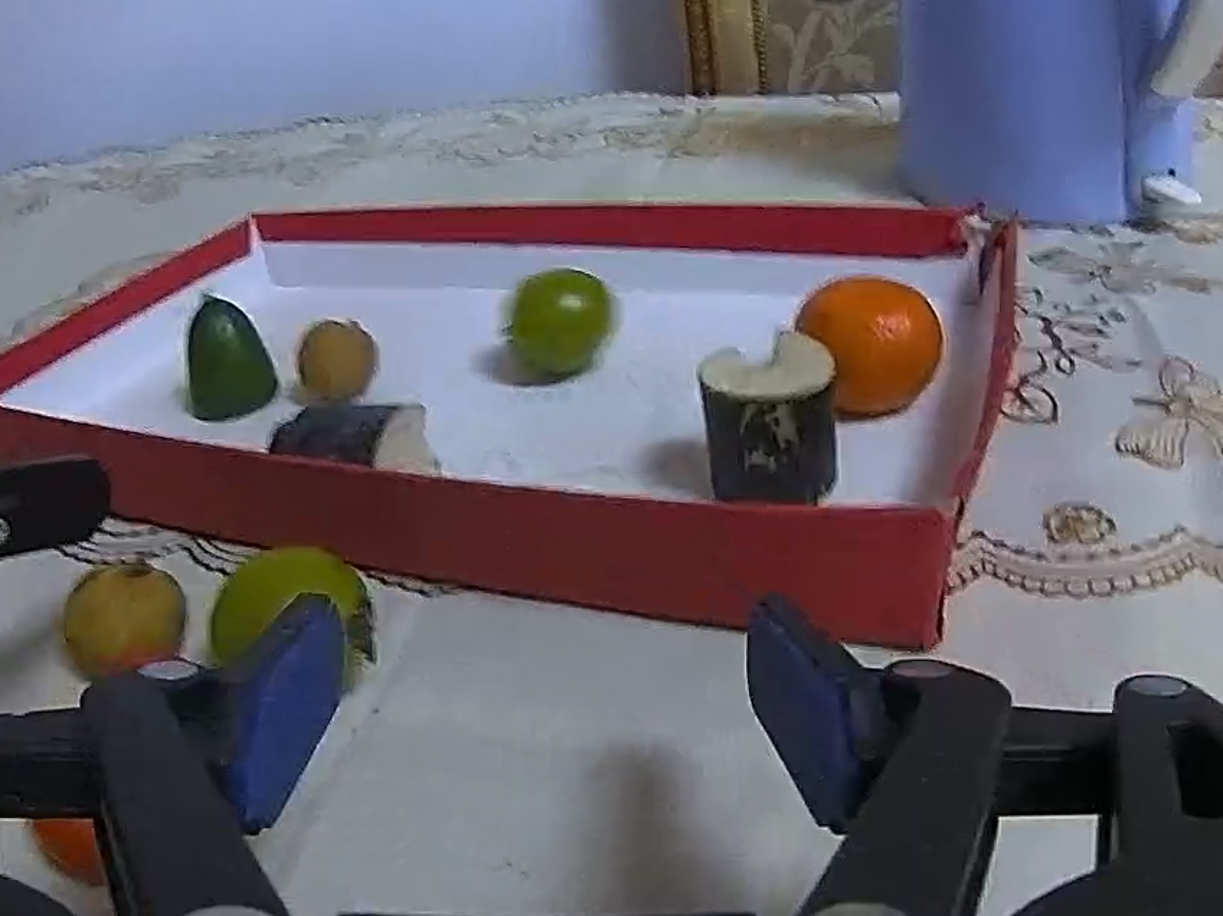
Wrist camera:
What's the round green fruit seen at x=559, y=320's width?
Somewhere near 3.5 cm.
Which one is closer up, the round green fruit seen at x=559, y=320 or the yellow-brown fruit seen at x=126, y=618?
The yellow-brown fruit is nearer.
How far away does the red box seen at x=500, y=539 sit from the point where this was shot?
The depth is 23.5 cm.
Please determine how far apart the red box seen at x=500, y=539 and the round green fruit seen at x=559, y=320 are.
Somewhere around 11.6 cm.
